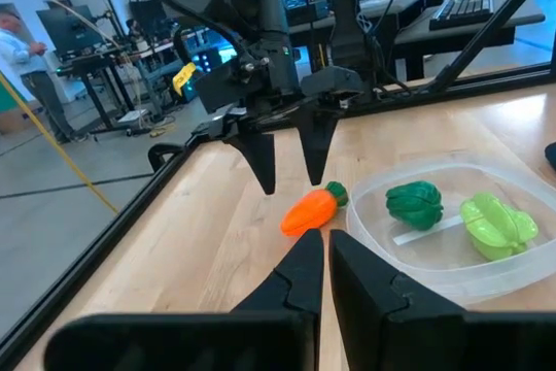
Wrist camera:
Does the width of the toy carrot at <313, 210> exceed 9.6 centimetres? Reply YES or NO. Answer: NO
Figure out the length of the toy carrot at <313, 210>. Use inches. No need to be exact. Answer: About 4 inches
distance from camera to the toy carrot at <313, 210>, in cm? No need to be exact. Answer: About 38 centimetres
